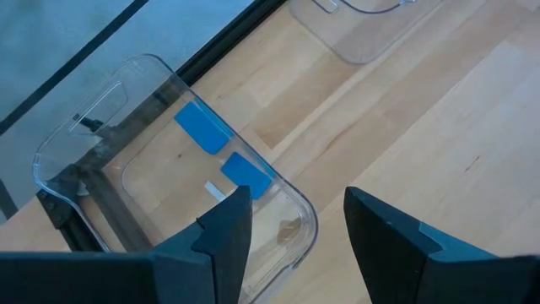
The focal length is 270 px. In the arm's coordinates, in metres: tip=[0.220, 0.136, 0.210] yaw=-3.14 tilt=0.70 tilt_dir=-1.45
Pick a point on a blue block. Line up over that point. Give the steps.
Blue block: at (239, 170)
Going straight down, the gripper lands at: (301, 235)
Error right in the image ~ -0.073 m
Error up in the image ~ 0.076 m
Image right, in the arm's axes = (cos(yaw), sin(yaw)) = (cos(-3.14), sin(-3.14)) = (-1.000, -0.002)
Image up, in the arm's axes = (-sin(yaw), cos(yaw)) = (0.002, -1.000)
Move = error right * image right + error up * image up = -0.073 * (-1.000, -0.002) + 0.076 * (0.002, -1.000) = (0.073, -0.076) m
New position = tip + move = (0.220, 0.136) + (0.073, -0.076) = (0.293, 0.060) m
Distance to move = sqrt(0.073**2 + (-0.076)**2) = 0.105 m
Lined up before moving (within 0.02 m)? 0.105 >= 0.02, so no
